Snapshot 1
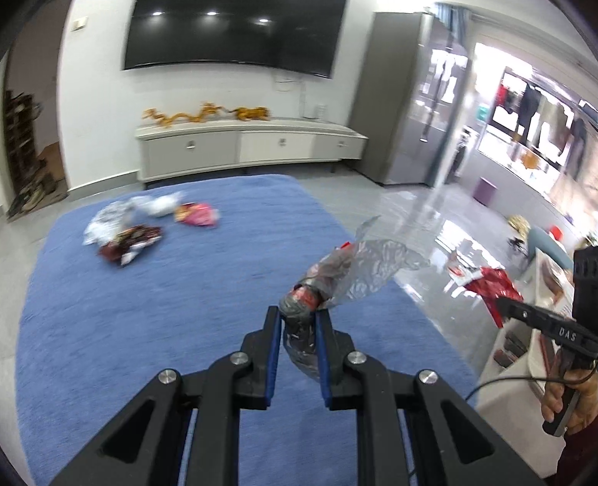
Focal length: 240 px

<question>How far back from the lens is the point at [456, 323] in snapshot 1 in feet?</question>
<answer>About 3.0 ft from the camera.</answer>
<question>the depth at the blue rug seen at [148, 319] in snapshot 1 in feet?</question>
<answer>The blue rug seen at [148, 319] in snapshot 1 sits about 0.7 ft away.</answer>
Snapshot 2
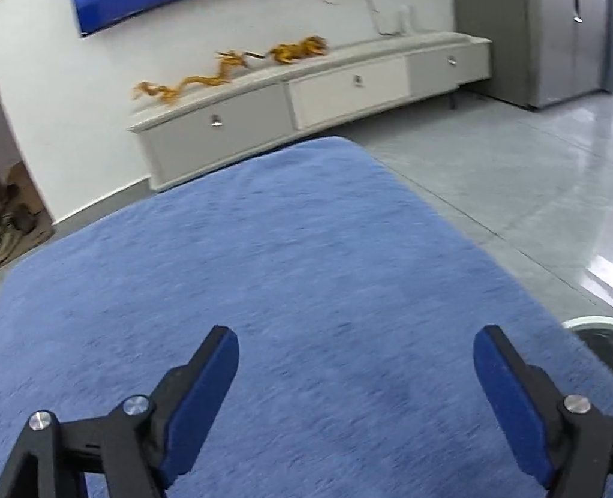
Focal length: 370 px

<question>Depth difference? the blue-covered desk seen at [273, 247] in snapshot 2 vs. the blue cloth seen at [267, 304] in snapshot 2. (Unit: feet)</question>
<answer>Estimated 0.2 ft.</answer>
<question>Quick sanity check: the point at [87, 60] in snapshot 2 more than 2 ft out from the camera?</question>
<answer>yes</answer>
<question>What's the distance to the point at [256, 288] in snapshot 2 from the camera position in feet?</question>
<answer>Its depth is about 1.0 ft.</answer>
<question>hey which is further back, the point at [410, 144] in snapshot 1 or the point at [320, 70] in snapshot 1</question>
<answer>It's the point at [410, 144] in snapshot 1.</answer>
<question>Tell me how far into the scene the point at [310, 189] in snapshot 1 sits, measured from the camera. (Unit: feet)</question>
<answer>It's about 5.5 ft away.</answer>
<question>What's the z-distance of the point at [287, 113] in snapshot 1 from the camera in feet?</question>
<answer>Depth: 5.6 ft.</answer>
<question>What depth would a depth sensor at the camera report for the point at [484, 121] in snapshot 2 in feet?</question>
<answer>I'd say 5.3 ft.</answer>
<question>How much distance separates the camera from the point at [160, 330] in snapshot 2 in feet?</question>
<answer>Around 1.0 ft.</answer>
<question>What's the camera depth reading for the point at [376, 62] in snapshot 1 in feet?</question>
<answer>Approximately 5.2 ft.</answer>
